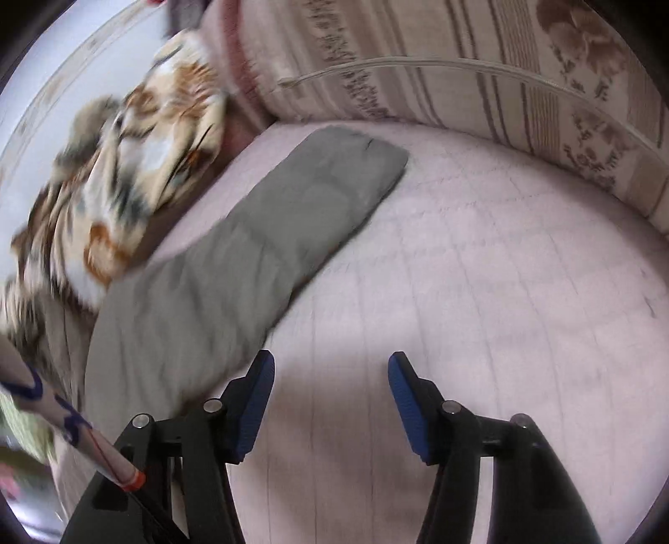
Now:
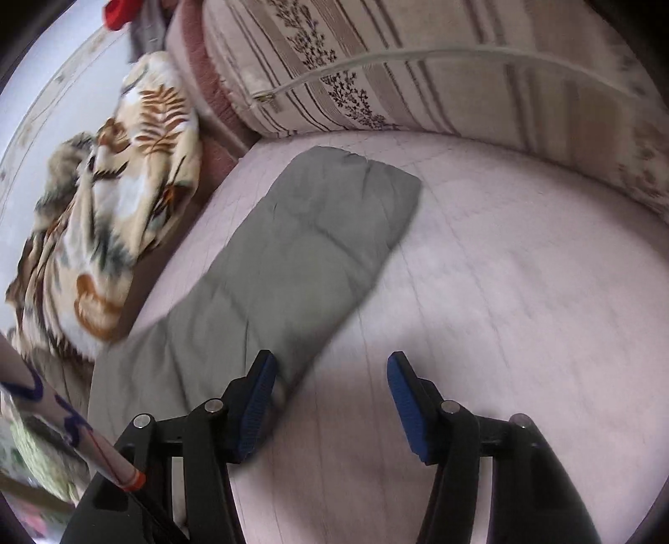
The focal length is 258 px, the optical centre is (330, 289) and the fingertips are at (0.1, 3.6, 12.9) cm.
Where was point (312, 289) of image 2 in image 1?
[321, 218]
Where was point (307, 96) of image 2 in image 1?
[325, 87]
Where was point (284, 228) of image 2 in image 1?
[299, 179]
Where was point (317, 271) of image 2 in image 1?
[324, 205]
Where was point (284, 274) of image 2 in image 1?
[297, 208]
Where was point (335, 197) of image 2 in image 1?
[342, 159]
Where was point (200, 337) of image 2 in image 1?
[219, 260]
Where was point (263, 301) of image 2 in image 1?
[278, 226]
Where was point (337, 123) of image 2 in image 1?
[347, 112]
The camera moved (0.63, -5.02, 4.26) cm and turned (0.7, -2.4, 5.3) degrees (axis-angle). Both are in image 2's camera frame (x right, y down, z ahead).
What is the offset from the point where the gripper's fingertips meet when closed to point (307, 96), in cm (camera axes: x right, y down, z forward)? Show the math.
In image 1: (325, 87)
Lens distortion: too large to triangulate
Depth by eye ≈ 22.6 cm
Right of the camera ≈ -2.6 cm
Down from the camera ≈ -21.3 cm
Offset = (right, down, depth) - fingertips = (-2.6, -21.3, 22.6) - (0.1, 3.6, 12.9) = (-2.7, -24.9, 9.7) cm
Between the fingers? no
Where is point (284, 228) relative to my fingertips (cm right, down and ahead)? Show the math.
In image 1: (299, 179)
Lens distortion: too large to triangulate
Depth by eye ≈ 17.1 cm
Right of the camera ≈ -3.2 cm
Down from the camera ≈ -4.1 cm
Offset = (right, down, depth) - fingertips = (-3.2, -4.1, 17.1) - (0.1, 3.6, 12.9) = (-3.3, -7.7, 4.2) cm
Between the fingers? no
